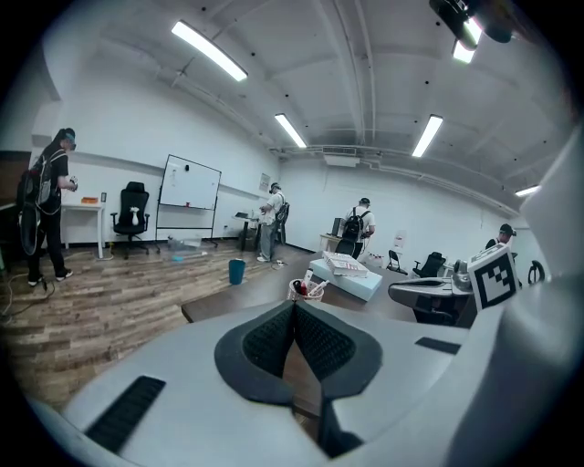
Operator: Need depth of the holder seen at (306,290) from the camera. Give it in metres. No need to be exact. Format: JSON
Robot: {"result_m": 0.3}
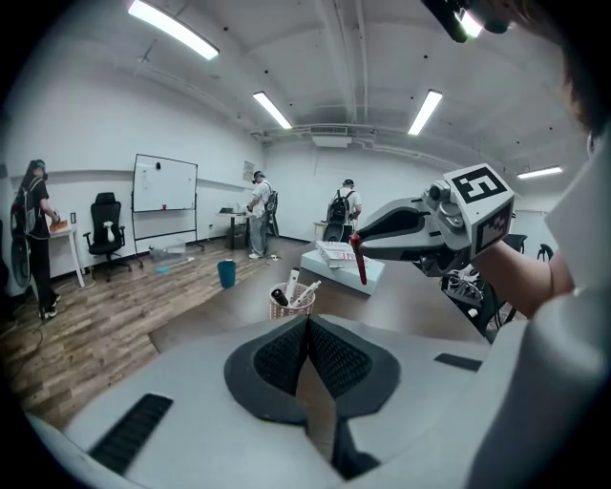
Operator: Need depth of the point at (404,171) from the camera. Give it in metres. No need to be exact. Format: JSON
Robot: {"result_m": 3.1}
